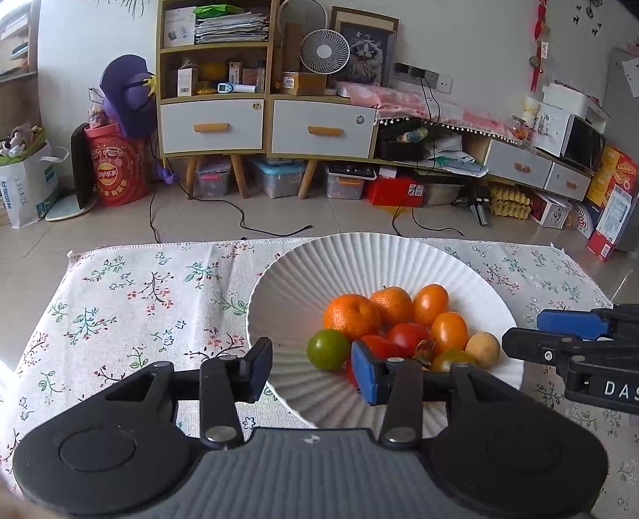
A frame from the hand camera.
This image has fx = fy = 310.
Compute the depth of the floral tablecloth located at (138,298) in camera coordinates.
246 mm
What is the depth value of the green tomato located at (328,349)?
180 mm
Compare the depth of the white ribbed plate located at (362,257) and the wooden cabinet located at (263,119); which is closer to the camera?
The white ribbed plate
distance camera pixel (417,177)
1164 mm
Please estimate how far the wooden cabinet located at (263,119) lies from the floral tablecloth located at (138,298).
855 mm
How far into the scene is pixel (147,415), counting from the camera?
58 mm
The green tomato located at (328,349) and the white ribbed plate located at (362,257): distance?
118 mm
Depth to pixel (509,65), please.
1095 mm
